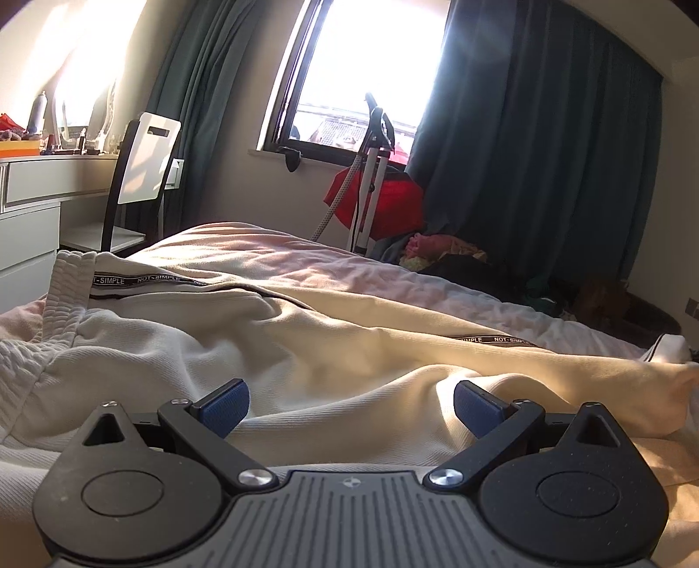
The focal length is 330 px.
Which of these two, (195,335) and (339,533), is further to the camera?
(195,335)

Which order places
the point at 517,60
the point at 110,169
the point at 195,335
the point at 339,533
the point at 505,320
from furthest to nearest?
the point at 517,60 > the point at 110,169 > the point at 505,320 > the point at 195,335 > the point at 339,533

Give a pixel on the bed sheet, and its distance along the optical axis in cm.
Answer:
(306, 262), 50.3 cm

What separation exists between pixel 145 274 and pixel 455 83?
1679 millimetres

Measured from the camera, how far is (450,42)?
1.231 meters

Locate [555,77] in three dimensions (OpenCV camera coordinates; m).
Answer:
(1.133, -1.269, 1.213)

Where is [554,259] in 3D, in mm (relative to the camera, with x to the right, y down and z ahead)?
(1112, -246, 1536)

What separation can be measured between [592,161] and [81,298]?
215.3 centimetres

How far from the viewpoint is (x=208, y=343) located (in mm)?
232

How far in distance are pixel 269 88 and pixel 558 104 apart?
160.8cm

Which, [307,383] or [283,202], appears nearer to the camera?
[307,383]

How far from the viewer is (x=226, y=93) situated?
4.631 feet

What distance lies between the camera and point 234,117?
1.519m

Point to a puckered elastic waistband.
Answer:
(65, 284)

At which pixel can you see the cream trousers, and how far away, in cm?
(306, 363), 25.2 cm

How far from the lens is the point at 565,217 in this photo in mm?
1468

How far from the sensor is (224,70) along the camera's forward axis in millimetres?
1353

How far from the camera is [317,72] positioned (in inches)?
60.37

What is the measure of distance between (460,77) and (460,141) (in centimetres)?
36.7

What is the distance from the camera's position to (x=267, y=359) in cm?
23.9
